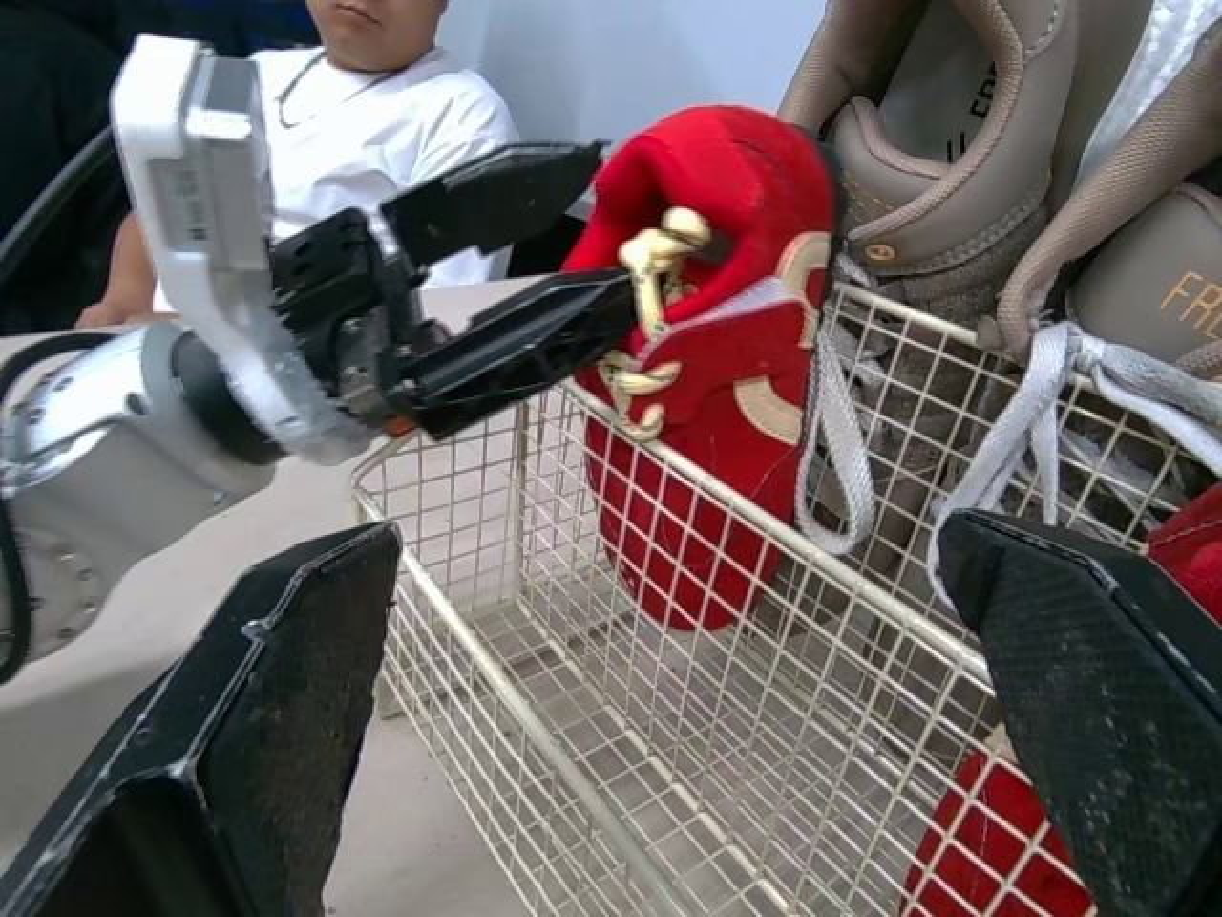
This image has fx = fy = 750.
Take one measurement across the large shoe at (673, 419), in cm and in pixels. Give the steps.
Real span ≈ 15.0 cm
Edge pixels: (645, 611), (721, 108)
Apparent span = √((721 - 645)² + (611 - 108)²) = 509 px
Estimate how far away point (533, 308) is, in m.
0.19
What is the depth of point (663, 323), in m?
0.19
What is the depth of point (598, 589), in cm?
33.7
